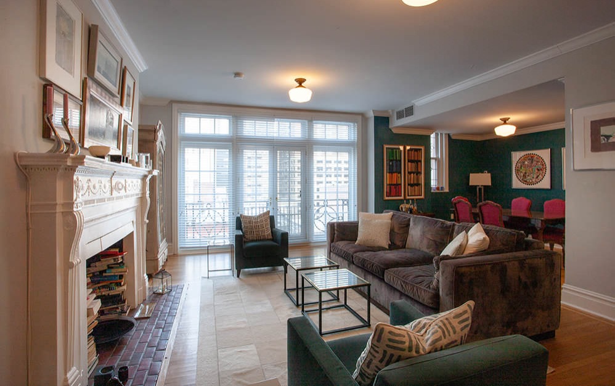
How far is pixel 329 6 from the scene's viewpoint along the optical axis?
2652mm

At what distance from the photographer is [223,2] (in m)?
2.59

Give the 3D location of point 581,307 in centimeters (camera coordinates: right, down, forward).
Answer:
(274, 114, 320)

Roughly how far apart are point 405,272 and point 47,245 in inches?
104

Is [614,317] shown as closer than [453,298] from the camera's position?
No

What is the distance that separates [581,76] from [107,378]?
15.0ft

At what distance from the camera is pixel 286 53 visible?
3.61 metres

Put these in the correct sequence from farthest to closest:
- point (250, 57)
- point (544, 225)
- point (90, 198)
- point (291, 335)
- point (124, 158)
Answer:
1. point (544, 225)
2. point (250, 57)
3. point (124, 158)
4. point (90, 198)
5. point (291, 335)

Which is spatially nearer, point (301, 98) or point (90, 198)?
point (90, 198)

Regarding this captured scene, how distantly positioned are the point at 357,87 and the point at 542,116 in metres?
3.56

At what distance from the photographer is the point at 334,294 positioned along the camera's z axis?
3635mm

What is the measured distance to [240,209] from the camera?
5953mm

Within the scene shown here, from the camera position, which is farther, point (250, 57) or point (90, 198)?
point (250, 57)

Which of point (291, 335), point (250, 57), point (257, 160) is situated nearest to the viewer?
point (291, 335)

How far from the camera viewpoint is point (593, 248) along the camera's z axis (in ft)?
10.2

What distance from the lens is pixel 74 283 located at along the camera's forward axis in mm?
1836

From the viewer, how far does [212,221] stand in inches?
230

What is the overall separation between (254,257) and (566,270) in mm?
3598

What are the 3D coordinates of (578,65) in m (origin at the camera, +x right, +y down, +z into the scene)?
(2.71, -1.27, 3.19)

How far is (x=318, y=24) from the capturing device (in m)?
2.95

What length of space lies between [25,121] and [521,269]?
3.33 m

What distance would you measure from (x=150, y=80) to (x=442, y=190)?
21.0 feet

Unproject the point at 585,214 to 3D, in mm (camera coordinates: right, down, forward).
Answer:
(2763, 218, 3180)
